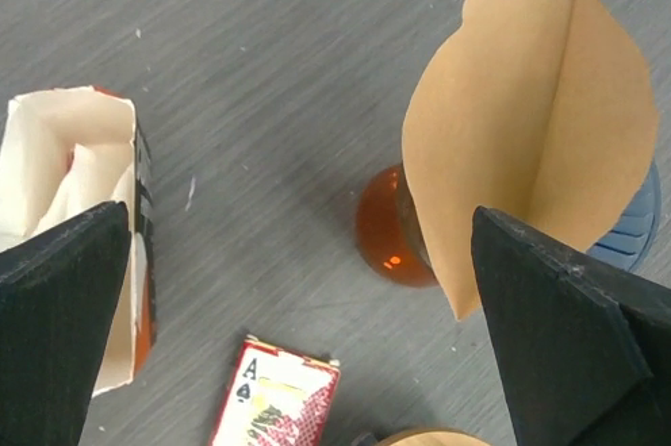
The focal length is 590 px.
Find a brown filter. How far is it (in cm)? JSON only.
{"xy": [533, 115], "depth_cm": 22.6}
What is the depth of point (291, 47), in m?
0.438
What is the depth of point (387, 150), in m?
0.434
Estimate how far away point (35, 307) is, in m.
0.098
